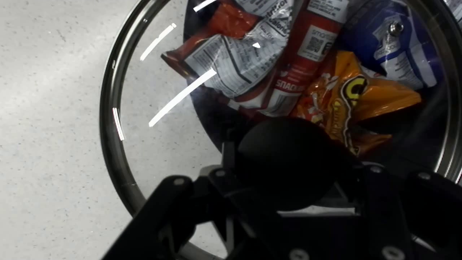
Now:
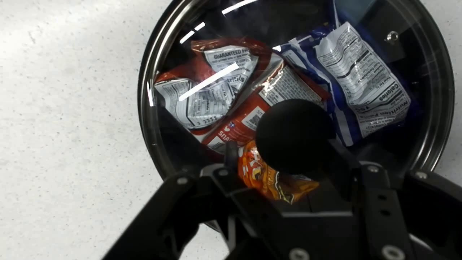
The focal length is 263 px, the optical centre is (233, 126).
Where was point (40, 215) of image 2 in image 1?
[92, 228]
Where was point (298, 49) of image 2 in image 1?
out of view
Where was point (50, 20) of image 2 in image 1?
[77, 13]
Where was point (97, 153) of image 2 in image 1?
[143, 150]
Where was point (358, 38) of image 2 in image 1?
out of view
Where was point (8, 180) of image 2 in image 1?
[56, 195]
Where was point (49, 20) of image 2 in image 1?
[76, 13]
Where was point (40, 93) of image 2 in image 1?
[76, 95]
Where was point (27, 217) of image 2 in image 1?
[79, 233]
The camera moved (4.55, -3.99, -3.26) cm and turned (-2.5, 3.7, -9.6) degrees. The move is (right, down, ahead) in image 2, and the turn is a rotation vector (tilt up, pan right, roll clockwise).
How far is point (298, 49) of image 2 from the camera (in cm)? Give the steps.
Same point in image 1: out of view, so can't triangulate
Depth ~ 26.3 cm
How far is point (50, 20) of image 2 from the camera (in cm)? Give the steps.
Same point in image 1: (77, 13)
Lens distortion: small
Without the rotation = (77, 13) rotated by (2.5, -3.7, 9.6) degrees = (73, -33)
Parallax in y = -33 - 20 = -53 px
Pixels from centre = -33 - 126 = -159 px
Depth = (focal length * move down - pixels from centre * move ahead) / parallax = (263 * (-3.99) - (-159) * (-3.26)) / (-53) = (-1049.37 - 518.34) / (-53) = -1567.71 / (-53) = 29.6 cm
